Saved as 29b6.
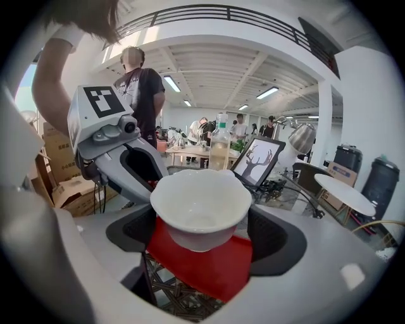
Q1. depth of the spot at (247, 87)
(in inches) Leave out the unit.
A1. 109.9

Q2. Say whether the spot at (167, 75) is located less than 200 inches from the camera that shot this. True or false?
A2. true

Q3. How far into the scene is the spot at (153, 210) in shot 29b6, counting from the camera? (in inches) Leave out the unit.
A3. 3.6

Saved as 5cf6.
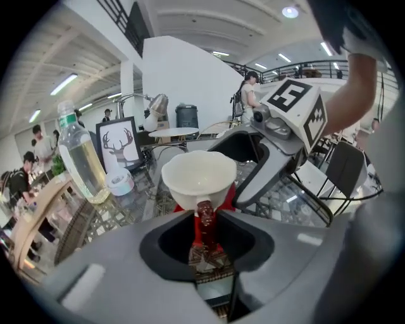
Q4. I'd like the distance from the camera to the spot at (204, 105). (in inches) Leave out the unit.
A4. 105.0

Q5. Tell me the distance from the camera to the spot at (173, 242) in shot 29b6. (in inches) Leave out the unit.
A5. 5.2

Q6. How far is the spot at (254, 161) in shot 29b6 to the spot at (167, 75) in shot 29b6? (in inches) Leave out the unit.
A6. 124.1

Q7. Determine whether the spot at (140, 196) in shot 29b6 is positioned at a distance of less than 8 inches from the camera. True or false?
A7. true

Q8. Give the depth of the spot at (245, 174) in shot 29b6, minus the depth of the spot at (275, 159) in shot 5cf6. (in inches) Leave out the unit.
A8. 9.9

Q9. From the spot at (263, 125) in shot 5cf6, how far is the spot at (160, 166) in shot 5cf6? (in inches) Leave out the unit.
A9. 12.7

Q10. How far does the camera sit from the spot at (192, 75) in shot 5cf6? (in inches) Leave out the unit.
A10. 87.5

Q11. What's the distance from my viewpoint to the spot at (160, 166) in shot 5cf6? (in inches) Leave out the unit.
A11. 12.8

